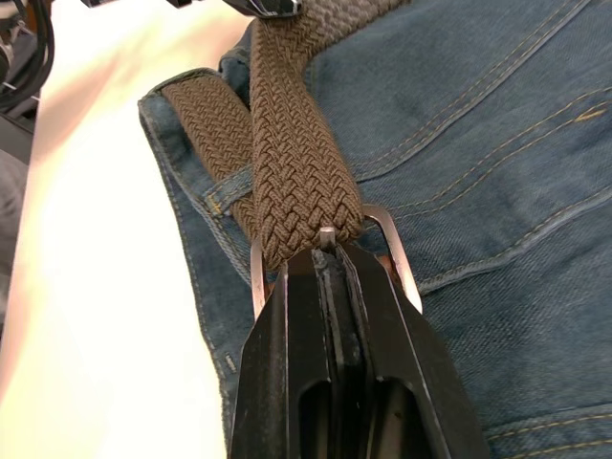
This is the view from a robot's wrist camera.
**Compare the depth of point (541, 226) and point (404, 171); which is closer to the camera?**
point (541, 226)

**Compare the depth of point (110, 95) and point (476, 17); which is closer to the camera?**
point (476, 17)

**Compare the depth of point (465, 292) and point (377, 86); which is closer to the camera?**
point (465, 292)

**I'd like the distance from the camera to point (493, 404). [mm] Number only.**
97

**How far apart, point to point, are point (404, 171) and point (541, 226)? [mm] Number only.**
52

